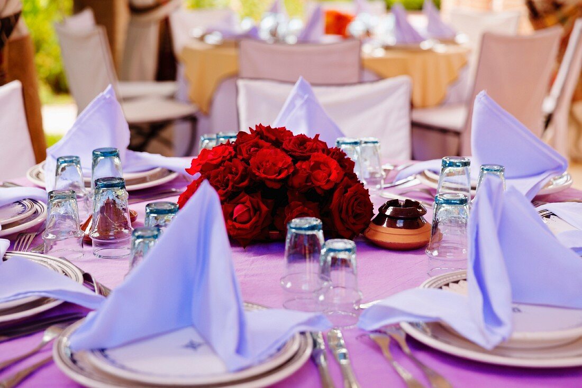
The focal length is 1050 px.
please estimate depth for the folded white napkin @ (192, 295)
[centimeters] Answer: 130.3
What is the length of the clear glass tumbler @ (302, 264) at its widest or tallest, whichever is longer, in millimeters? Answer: 123
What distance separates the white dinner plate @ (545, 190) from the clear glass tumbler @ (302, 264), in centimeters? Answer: 61.5
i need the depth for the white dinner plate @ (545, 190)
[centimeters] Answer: 182.0
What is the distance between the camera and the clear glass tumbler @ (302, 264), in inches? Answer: 54.7
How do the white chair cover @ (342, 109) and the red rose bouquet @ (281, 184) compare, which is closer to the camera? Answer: red rose bouquet
